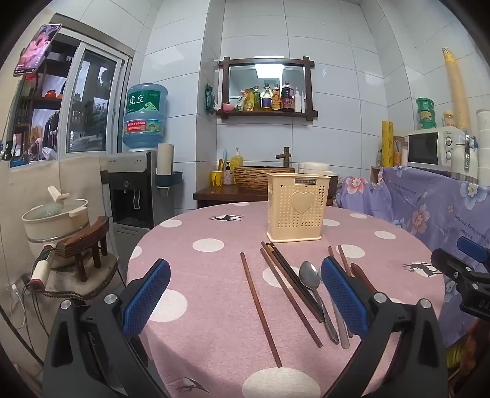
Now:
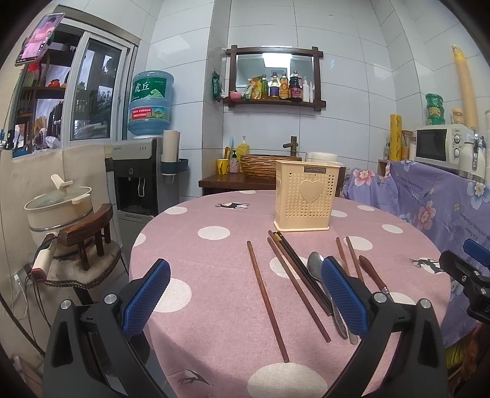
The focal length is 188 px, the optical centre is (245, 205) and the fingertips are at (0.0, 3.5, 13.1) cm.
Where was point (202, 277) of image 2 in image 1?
[197, 287]
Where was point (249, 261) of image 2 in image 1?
[242, 271]
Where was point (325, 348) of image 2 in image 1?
[317, 352]
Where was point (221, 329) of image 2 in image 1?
[216, 337]
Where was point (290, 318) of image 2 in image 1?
[282, 325]
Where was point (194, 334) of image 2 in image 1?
[190, 342]
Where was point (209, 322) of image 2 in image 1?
[204, 330]
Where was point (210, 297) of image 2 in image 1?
[205, 306]
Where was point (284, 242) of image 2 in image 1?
[277, 253]
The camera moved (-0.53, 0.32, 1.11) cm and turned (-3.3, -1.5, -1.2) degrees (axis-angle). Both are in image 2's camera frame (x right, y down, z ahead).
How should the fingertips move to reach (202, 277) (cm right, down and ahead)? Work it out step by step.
Same point in image 1: (197, 287)
Lens distortion: small
Without the rotation = (197, 287) rotated by (3.3, 1.5, 1.2) degrees = (202, 273)
Shift in y = 273 - 277 = -4 px, too small to triangulate
Estimated depth: about 25.5 cm
Right of the camera: about -6.2 cm
Down from the camera: about 10.4 cm
Offset = (right, down, depth) - fingertips = (-6.2, 10.4, 25.5) - (0.0, 3.5, 13.1) = (-6.2, 6.9, 12.4) cm
If I closed now, would that point be between the fingertips? no
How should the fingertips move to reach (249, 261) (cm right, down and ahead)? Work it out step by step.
Same point in image 1: (242, 271)
Lens distortion: small
Without the rotation = (242, 271) rotated by (3.3, 1.5, 1.2) degrees = (246, 259)
Shift in x = 246 - 249 = -3 px, too small to triangulate
Estimated depth: about 30.1 cm
Right of the camera: about 0.6 cm
Down from the camera: about 9.2 cm
Offset = (right, down, depth) - fingertips = (0.6, 9.2, 30.1) - (0.0, 3.5, 13.1) = (0.6, 5.7, 17.0) cm
If I closed now, would that point be between the fingertips? no
